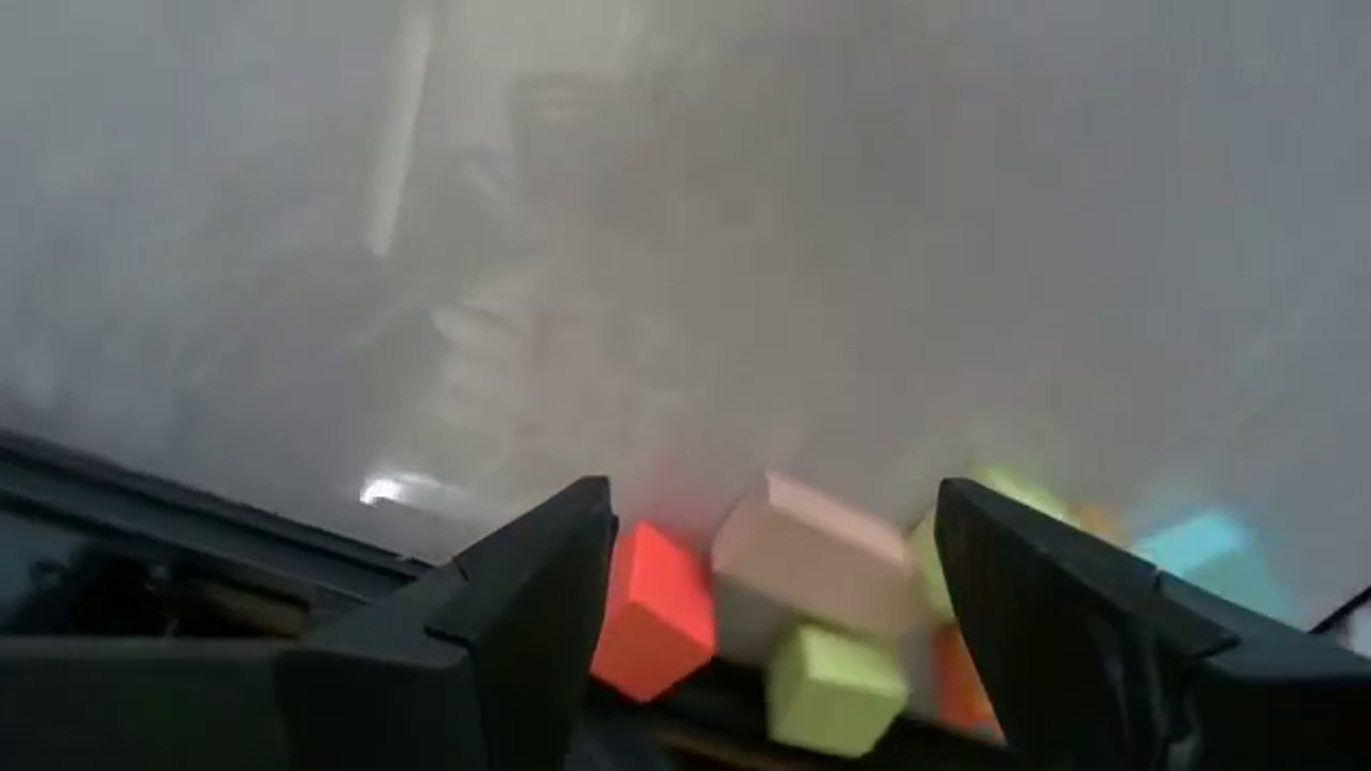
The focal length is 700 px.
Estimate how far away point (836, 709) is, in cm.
19.8
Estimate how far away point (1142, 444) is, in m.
0.19
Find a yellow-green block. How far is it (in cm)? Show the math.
Location: (836, 675)
Endpoints: (766, 674), (898, 713)
Size in pixels = √((898 - 766)² + (713 - 674)²) = 138 px
Actual size ≈ 3.9 cm
Depth = focal length × actual size / size in pixels = 700 × 3.9 / 138 = 19.8 cm
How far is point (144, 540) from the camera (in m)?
0.18
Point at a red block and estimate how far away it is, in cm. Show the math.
Location: (654, 649)
Endpoints: (644, 701), (675, 544)
Size in pixels = √((675 - 644)² + (701 - 544)²) = 160 px
Actual size ≈ 4.4 cm
Depth = focal length × actual size / size in pixels = 700 × 4.4 / 160 = 19.3 cm
